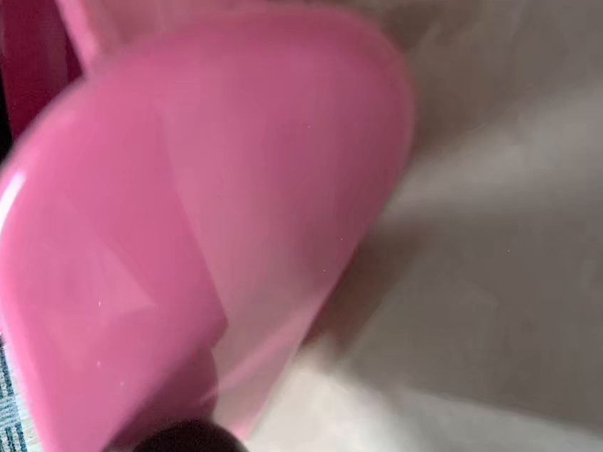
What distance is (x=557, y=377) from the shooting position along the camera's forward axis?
0.074 m

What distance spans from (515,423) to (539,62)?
4.9cm

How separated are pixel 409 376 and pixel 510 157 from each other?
0.045 metres

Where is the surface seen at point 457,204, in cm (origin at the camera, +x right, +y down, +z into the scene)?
(2.2, -0.3, 8.0)

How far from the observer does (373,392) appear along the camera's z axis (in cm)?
10.8

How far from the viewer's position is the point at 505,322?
79 millimetres

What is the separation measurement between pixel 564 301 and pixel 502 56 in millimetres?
30

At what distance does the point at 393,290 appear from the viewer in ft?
0.314

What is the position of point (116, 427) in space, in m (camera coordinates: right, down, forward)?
(-0.036, 0.037, 0.087)

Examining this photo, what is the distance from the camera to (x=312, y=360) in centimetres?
12.6

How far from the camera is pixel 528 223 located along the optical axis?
0.236 feet

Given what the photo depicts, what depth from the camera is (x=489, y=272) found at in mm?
79

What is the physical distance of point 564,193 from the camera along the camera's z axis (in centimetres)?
6.7

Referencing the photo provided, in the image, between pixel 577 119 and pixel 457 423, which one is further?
pixel 457 423

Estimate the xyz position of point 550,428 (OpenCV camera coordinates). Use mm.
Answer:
(34, 27, 77)

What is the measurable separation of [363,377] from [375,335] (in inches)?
0.48

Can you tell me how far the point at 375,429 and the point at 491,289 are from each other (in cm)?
4.7

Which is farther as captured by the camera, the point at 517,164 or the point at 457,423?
the point at 457,423

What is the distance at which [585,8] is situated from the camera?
6.0 centimetres

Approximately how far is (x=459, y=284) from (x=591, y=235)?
0.070 feet
